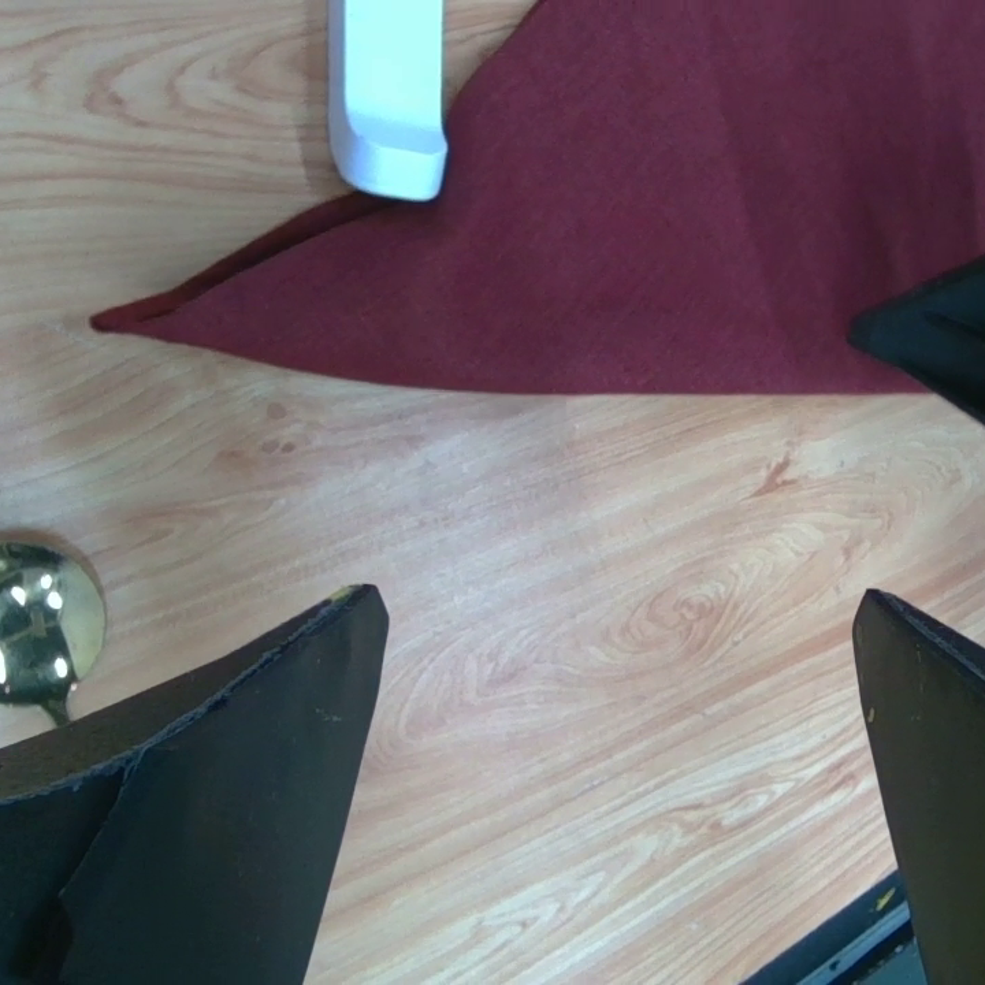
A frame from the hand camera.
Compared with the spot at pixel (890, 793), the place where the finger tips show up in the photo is higher.
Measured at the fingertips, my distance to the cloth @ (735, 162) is 25 centimeters.
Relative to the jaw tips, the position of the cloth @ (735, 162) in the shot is higher.
